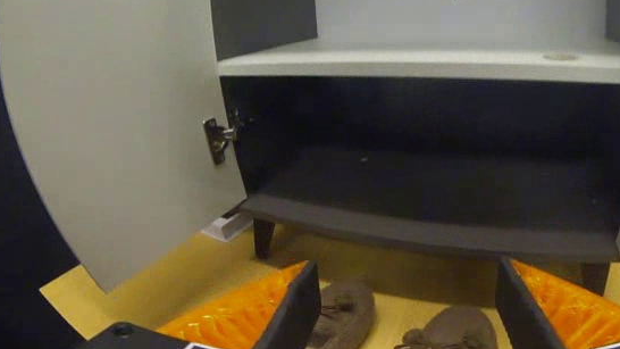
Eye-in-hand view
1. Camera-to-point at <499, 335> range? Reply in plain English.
The photo places the point at <499, 335> at a depth of 12.6 in.
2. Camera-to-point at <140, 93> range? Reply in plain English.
The photo places the point at <140, 93> at a depth of 12.6 in.
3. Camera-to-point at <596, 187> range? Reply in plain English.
The photo places the point at <596, 187> at a depth of 13.6 in.
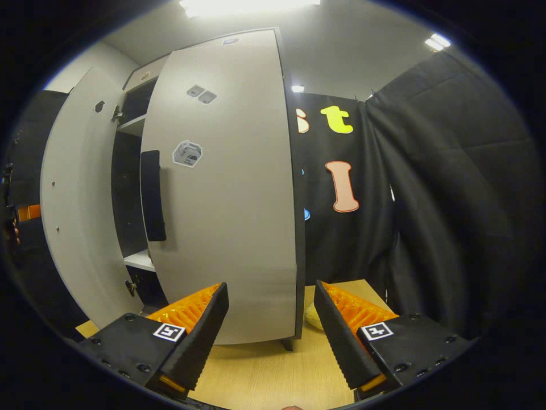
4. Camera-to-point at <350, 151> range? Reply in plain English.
The photo places the point at <350, 151> at a depth of 35.9 in.
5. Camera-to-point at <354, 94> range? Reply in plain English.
The photo places the point at <354, 94> at a depth of 39.4 in.
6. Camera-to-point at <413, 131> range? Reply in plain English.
The photo places the point at <413, 131> at a depth of 23.7 in.
